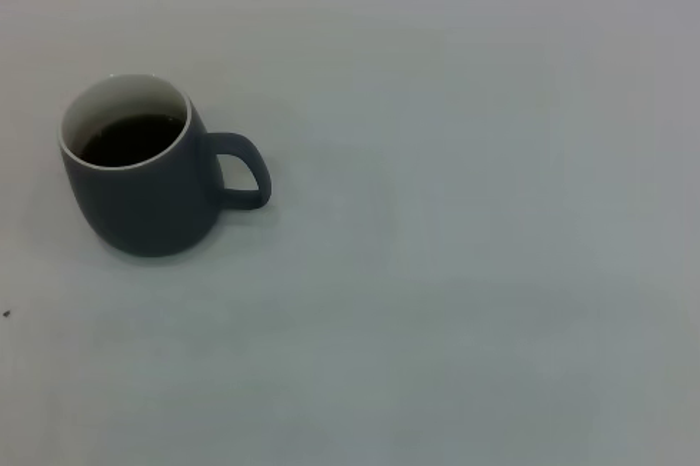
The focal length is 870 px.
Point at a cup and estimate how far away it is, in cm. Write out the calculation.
Position in the image: (155, 206)
Edges: (111, 76), (201, 237)
Apparent size = √((201 - 111)² + (237 - 76)²) = 184 px
Actual size ≈ 11.7 cm
Distance = focal length · actual size / apparent size = 870 · 11.7 / 184 = 55.3 cm
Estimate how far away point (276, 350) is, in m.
0.551
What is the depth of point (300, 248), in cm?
59.1
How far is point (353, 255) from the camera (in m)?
0.587
